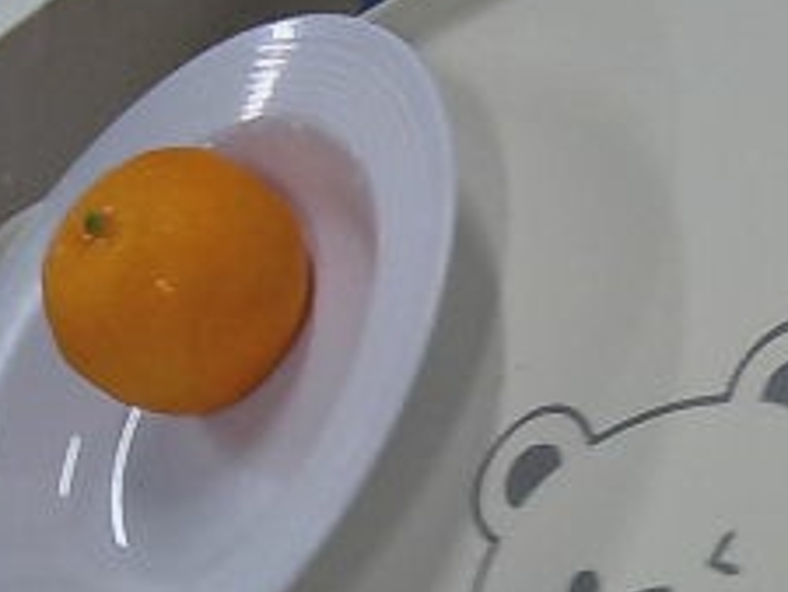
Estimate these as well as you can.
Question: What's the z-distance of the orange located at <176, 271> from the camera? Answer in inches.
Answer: 16.1 in.

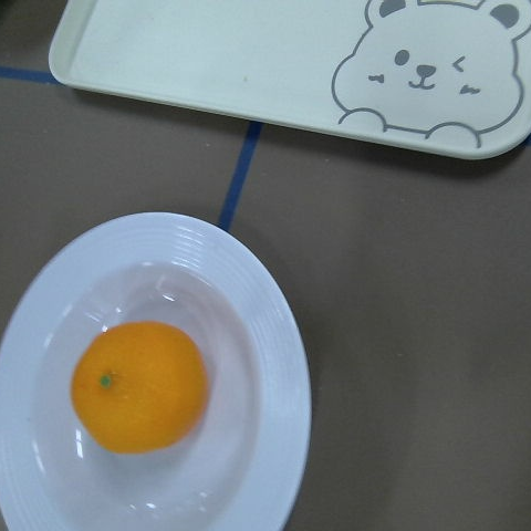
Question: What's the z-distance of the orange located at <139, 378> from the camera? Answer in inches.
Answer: 10.5 in.

